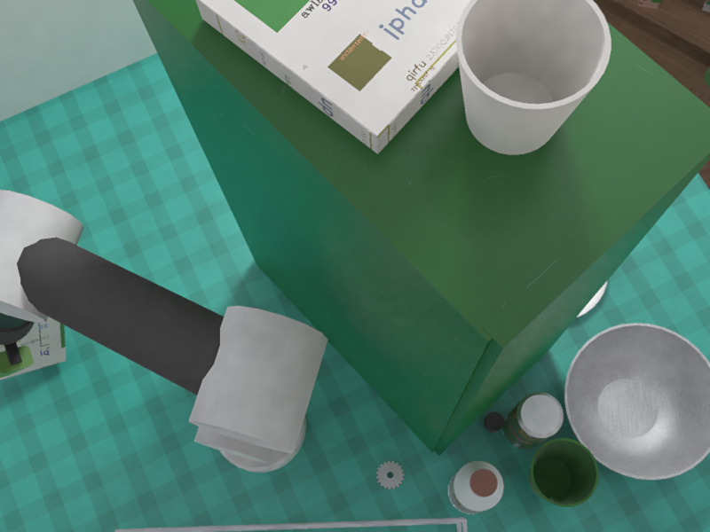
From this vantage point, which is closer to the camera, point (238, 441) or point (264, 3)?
point (264, 3)

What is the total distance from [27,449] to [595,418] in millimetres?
739

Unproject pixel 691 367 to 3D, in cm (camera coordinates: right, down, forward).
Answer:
(42.3, 12.8, 110.2)

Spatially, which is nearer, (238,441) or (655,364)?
(238,441)

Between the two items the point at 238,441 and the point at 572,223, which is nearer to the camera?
the point at 572,223

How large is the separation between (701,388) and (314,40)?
0.776m

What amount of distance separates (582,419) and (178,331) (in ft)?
1.991

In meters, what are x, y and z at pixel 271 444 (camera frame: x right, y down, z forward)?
(-0.066, 0.141, 0.693)

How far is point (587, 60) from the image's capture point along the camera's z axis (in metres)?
0.492

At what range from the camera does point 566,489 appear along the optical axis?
1.105m

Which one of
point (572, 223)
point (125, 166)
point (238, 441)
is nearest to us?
point (572, 223)

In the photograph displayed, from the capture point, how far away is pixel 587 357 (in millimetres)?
1117

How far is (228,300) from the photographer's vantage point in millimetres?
1199

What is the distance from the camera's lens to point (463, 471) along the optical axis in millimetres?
998

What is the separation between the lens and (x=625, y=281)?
1188 mm

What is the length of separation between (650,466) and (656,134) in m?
0.656

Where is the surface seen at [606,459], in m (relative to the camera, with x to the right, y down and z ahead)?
(0.310, 0.239, 1.081)

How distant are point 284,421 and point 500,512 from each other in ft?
1.698

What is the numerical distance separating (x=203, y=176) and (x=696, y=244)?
2.273ft

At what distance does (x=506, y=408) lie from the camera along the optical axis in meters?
1.142

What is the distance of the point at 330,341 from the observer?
3.793 ft

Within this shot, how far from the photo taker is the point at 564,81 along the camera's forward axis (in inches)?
20.68

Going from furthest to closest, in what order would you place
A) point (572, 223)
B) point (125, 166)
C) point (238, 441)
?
point (125, 166) → point (238, 441) → point (572, 223)
